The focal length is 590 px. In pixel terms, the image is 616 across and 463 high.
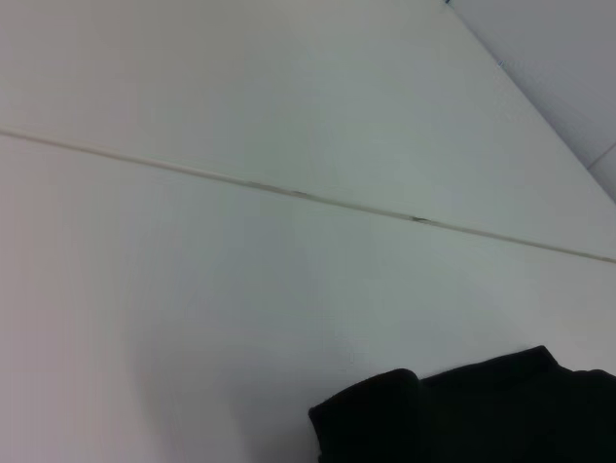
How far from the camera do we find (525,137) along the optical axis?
2.417 feet

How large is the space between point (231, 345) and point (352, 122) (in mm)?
268

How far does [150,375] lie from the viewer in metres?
0.21

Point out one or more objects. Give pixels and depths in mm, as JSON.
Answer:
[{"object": "black shirt", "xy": [463, 417], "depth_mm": 302}]

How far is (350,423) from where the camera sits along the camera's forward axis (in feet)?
0.82

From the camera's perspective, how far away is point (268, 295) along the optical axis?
0.28 meters

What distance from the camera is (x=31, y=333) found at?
0.20 meters

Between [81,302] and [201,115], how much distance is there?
0.16m

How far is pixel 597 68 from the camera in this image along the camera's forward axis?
2.721 feet

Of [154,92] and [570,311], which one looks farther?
[570,311]

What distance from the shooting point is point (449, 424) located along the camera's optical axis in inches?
11.55

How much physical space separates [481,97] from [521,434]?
0.52 meters

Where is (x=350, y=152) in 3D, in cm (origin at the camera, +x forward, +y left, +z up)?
(43.2, -3.1, 5.7)

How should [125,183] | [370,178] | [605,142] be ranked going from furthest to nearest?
[605,142] > [370,178] > [125,183]

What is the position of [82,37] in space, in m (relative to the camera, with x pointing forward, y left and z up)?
(0.328, 0.124, 0.107)

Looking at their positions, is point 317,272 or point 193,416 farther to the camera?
point 317,272

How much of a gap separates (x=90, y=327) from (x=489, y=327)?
0.844ft

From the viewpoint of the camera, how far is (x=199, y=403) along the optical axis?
0.22 meters
